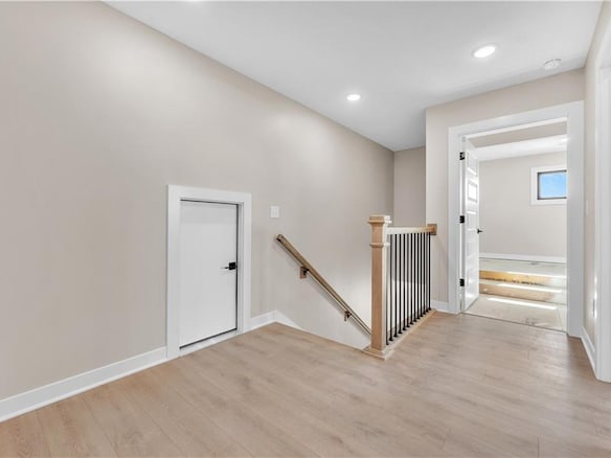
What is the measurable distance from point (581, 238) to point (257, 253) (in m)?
2.95

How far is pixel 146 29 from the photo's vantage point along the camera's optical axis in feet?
7.16

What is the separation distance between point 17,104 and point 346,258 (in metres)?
3.66

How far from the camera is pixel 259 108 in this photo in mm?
2995

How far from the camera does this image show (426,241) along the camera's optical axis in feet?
11.3

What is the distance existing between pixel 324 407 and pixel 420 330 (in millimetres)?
1482

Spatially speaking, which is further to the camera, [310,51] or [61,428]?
[310,51]

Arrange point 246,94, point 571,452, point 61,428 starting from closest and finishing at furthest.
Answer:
point 571,452
point 61,428
point 246,94

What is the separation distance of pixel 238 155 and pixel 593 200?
2.85 meters

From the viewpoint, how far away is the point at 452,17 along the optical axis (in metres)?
2.02

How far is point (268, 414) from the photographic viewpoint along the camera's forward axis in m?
1.60

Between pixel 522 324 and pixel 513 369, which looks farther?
pixel 522 324

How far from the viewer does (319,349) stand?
2.36 meters

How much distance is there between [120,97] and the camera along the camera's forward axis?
2047 mm

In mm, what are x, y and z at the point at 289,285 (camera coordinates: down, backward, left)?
(637, -3295, 179)

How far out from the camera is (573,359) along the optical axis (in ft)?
7.13

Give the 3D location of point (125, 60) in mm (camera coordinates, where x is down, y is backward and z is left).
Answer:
(-1178, -2072, 1256)

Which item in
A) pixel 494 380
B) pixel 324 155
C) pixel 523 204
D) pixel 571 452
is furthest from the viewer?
pixel 523 204

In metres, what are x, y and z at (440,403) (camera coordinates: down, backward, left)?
(0.99, -1.66, -0.77)

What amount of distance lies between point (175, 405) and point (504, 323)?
3.03 metres

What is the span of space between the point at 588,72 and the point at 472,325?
7.90 feet

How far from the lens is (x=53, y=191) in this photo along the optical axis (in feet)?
5.85
